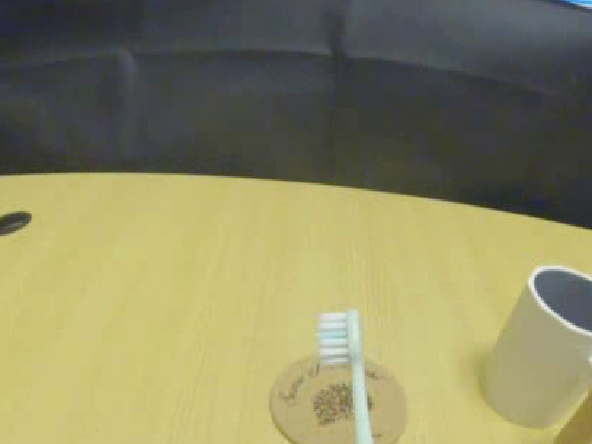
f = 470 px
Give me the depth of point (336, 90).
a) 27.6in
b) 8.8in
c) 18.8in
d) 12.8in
a)
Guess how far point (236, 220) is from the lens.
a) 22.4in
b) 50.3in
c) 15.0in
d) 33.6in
a)
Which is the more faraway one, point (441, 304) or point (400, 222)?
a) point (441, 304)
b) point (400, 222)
b)
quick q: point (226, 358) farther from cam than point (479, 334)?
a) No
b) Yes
a)
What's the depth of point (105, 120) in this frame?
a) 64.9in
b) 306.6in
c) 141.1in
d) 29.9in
d)
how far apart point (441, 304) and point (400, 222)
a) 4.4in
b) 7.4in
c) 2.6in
b)
